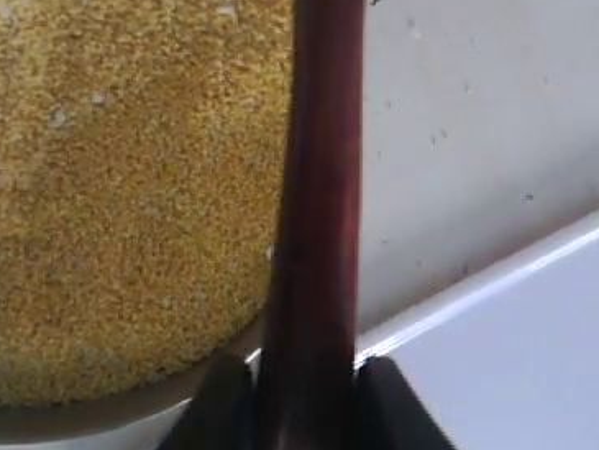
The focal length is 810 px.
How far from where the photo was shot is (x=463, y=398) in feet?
1.147

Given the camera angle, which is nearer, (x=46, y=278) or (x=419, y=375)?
(x=46, y=278)

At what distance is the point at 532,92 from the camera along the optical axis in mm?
304

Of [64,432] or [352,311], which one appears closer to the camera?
[352,311]

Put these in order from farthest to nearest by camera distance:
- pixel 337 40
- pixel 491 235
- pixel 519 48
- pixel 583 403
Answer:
pixel 583 403, pixel 491 235, pixel 519 48, pixel 337 40

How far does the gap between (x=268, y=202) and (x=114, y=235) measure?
4.1 centimetres

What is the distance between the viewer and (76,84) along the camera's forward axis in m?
0.202

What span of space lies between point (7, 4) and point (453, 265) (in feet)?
0.650

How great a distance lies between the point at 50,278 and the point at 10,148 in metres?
0.035

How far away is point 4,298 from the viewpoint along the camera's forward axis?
0.675 feet

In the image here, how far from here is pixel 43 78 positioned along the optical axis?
198 millimetres

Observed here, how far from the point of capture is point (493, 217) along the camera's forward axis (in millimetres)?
320

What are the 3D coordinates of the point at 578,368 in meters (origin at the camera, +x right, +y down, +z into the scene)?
(0.125, 0.065, 0.366)

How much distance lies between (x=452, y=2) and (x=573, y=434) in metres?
0.216

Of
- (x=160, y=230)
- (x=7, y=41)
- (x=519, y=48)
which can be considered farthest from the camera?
(x=519, y=48)

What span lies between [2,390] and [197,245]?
63 millimetres

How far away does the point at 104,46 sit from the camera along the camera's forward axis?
199 mm

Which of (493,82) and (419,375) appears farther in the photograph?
(419,375)

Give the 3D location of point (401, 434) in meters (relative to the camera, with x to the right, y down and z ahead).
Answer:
(0.012, 0.024, 0.095)

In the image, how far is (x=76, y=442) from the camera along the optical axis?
0.964ft

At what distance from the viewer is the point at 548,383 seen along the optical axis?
363mm

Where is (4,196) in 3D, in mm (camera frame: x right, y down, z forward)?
(-73, -7, 202)

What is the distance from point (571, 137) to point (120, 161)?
0.189 metres
